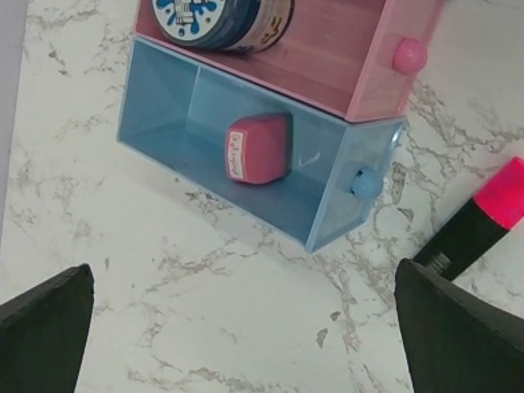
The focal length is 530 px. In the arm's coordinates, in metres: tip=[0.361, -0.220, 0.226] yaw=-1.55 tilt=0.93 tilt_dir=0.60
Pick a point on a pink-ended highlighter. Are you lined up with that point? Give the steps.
Pink-ended highlighter: pixel (516, 188)
Going straight down, the gripper lands at: (452, 200)
Error right in the picture ~ 0.037 m
Error up in the picture ~ 0.010 m
Picture right, in the arm's axes = (cos(yaw), sin(yaw)) = (cos(-1.55), sin(-1.55)) = (0.021, -1.000)
Picture up, in the arm's axes = (-sin(yaw), cos(yaw)) = (1.000, 0.021)
Move = error right * picture right + error up * picture up = 0.037 * (0.021, -1.000) + 0.010 * (1.000, 0.021) = (0.011, -0.037) m
New position = tip + move = (0.361, -0.220) + (0.011, -0.037) = (0.372, -0.257) m
Distance to move = sqrt(0.011**2 + (-0.037)**2) = 0.039 m
Lined up (within 0.02 m)? 0.039 >= 0.02, so no
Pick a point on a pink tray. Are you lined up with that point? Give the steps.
Pink tray: pixel (350, 57)
Going straight down, the gripper lands at: (452, 200)
Error right in the picture ~ -0.065 m
Error up in the picture ~ 0.088 m
Picture right, in the arm's axes = (cos(yaw), sin(yaw)) = (cos(-1.55), sin(-1.55)) = (0.021, -1.000)
Picture up, in the arm's axes = (-sin(yaw), cos(yaw)) = (1.000, 0.021)
Move = error right * picture right + error up * picture up = -0.065 * (0.021, -1.000) + 0.088 * (1.000, 0.021) = (0.087, 0.067) m
New position = tip + move = (0.361, -0.220) + (0.087, 0.067) = (0.448, -0.153) m
Distance to move = sqrt(0.087**2 + 0.067**2) = 0.110 m
Lined up (within 0.02 m)? 0.110 >= 0.02, so no
